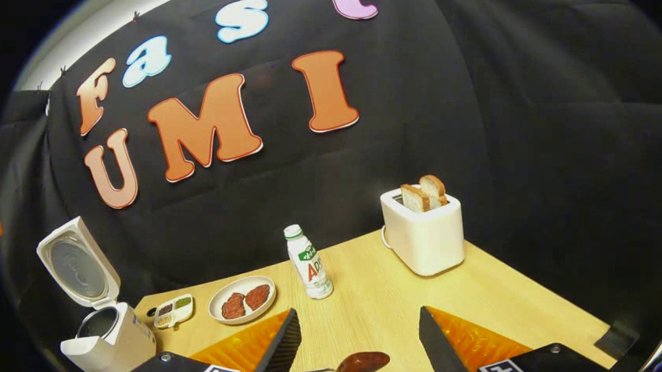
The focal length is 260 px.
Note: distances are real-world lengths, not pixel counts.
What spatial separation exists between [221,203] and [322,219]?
34.3 cm

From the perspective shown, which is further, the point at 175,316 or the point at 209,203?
the point at 209,203

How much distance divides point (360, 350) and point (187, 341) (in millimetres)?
442

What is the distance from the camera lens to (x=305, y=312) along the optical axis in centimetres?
46.3

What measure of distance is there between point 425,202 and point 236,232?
2.073 feet

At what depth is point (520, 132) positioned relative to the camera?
569 mm

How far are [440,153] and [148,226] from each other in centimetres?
110.7

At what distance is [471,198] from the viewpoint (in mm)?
775

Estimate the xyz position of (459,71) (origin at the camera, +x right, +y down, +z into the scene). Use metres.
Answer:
(0.425, -0.460, 0.697)

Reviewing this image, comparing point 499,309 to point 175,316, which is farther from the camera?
point 175,316

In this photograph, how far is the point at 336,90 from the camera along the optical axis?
71.1 cm

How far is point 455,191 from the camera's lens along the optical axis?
0.772m

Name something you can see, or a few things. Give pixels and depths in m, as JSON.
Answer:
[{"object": "small bottle", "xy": [309, 262], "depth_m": 0.474}, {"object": "bench", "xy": [391, 283], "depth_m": 0.479}, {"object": "toaster", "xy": [424, 229], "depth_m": 0.422}]

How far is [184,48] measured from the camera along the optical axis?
2.120ft

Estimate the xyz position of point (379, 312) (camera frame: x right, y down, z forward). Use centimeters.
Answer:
(8.5, 26.4, 40.2)

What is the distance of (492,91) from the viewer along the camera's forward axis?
0.625 metres

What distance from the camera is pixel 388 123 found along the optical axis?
2.426ft
